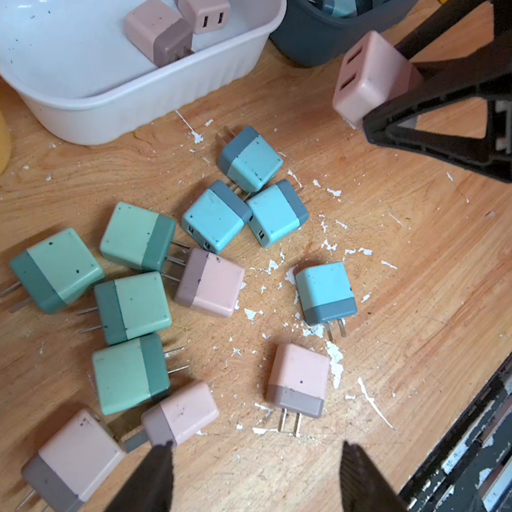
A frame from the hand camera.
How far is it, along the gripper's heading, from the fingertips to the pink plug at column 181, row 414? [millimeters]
It's 89 mm.

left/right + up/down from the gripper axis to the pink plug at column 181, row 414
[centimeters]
Shift 4.5 cm to the left and 8.4 cm down.

